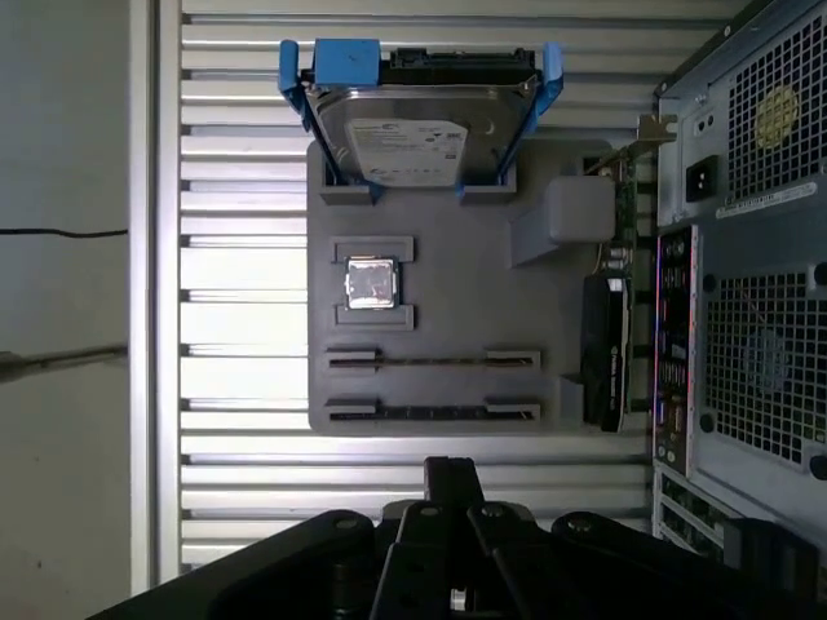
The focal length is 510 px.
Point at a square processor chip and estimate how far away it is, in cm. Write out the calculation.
Location: (371, 283)
Edge pixels: (345, 283), (397, 283)
Span in pixels = 397 - 345 = 52 px
Real span ≈ 3.5 cm
Distance from the camera = focal length × real span / span in pixels = 510 × 3.5 / 52 = 34.3 cm
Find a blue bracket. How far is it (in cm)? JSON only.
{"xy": [346, 61], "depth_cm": 20.5}
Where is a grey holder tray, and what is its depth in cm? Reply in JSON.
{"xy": [452, 277], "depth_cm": 35.7}
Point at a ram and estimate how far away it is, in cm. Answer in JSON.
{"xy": [433, 411], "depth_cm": 35.6}
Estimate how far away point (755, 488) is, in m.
0.254
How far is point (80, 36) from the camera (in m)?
1.144
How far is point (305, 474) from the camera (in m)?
0.367
